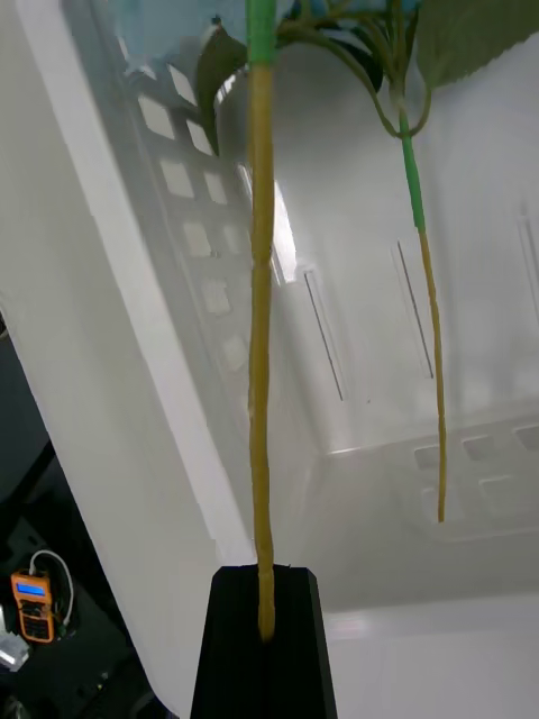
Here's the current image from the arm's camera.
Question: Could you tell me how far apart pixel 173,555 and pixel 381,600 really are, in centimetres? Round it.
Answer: Best guess: 20 cm.

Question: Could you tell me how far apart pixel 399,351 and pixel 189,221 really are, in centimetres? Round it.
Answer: Best guess: 13 cm.

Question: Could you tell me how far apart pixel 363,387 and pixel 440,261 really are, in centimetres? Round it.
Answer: Best guess: 8 cm.

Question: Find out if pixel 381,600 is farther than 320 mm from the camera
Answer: no

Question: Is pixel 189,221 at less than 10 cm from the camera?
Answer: no

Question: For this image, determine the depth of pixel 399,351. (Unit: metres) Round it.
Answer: I'd estimate 0.24 m.

